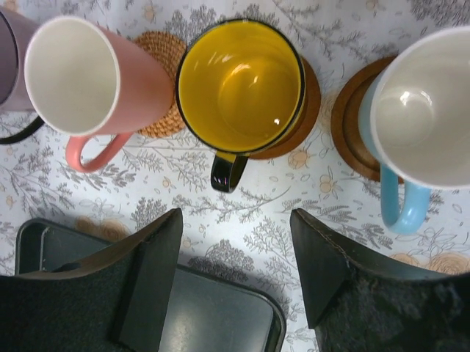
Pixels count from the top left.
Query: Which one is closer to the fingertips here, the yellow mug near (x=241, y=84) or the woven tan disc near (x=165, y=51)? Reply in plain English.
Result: Comparing the yellow mug near (x=241, y=84) with the woven tan disc near (x=165, y=51), the fingertips are nearer to the yellow mug.
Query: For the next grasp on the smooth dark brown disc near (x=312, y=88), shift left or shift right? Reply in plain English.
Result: In the photo, the smooth dark brown disc near (x=312, y=88) is found to the right of the gripper.
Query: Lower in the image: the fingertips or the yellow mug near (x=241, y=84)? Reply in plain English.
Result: The fingertips are lower in the image.
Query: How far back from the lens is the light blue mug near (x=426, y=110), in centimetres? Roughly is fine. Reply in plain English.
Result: The light blue mug near (x=426, y=110) sits 23 cm from the camera.
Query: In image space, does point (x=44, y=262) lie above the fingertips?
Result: No.
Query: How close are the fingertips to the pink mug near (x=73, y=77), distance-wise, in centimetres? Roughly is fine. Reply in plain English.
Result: The gap between the jaw tips and the pink mug near (x=73, y=77) is about 19 cm.
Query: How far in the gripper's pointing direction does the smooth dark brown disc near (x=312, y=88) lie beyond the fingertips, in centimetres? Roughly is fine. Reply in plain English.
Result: Along where the gripper points, the separation between its tips and the smooth dark brown disc near (x=312, y=88) is 15 cm.
